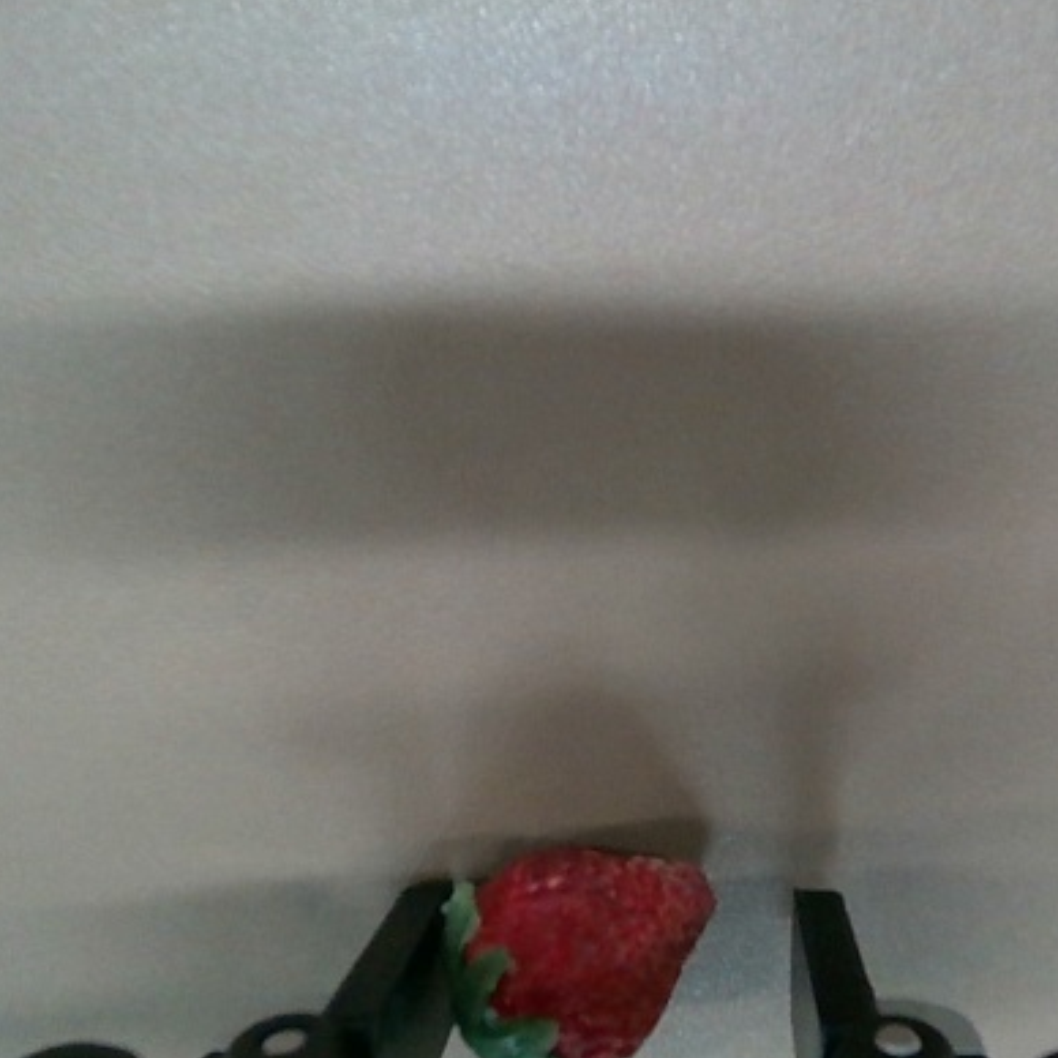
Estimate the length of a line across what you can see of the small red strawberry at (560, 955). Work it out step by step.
True size ≈ 3.2 cm
Edges: (451, 901), (663, 1007)
Size in the image = √((663 − 451)² + (1007 − 901)²) = 237 px
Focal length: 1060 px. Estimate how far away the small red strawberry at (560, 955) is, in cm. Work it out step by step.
Distance from the camera = focal length × true size / size in the image = 1060 × 3.2 / 237 = 14.3 cm
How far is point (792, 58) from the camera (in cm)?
11.9
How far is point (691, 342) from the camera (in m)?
0.128
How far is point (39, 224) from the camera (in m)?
0.119
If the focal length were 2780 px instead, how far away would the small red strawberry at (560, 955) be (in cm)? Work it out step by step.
Distance from the camera = focal length × true size / size in the image = 2780 × 3.2 / 237 = 37.5 cm
